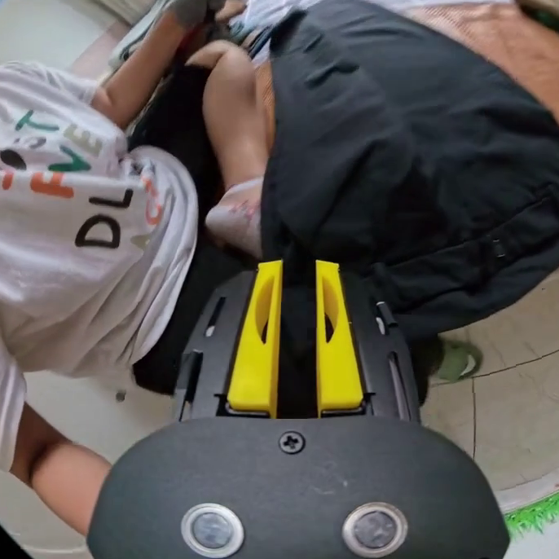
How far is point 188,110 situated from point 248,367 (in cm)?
44.8

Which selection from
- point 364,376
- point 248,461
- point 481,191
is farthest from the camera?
point 481,191

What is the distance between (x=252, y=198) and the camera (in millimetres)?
296

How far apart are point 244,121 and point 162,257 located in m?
0.263

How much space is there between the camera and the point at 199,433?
48 millimetres

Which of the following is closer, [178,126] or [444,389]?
[178,126]

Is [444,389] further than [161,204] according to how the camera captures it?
Yes

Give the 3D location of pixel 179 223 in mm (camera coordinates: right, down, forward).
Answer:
(-135, -72, 286)

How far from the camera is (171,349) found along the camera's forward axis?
26.4 centimetres

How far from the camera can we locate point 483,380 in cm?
48.8

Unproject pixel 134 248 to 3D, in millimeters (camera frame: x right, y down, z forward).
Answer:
(-169, -33, 237)

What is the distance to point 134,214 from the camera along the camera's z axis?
0.232 metres

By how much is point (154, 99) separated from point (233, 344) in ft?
1.722

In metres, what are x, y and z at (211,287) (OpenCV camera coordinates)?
(-0.086, 0.010, 0.283)

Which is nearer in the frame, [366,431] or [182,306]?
[366,431]

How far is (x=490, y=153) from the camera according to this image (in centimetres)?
16.5

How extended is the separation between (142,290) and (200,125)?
303 mm

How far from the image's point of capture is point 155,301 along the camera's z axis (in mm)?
259

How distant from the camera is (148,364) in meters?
0.268

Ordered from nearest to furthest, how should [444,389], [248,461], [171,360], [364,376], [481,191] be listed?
1. [248,461]
2. [364,376]
3. [481,191]
4. [171,360]
5. [444,389]

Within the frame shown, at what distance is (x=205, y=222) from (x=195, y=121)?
0.204 m

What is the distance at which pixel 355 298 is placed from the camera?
0.091 metres

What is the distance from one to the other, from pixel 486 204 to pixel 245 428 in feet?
0.941
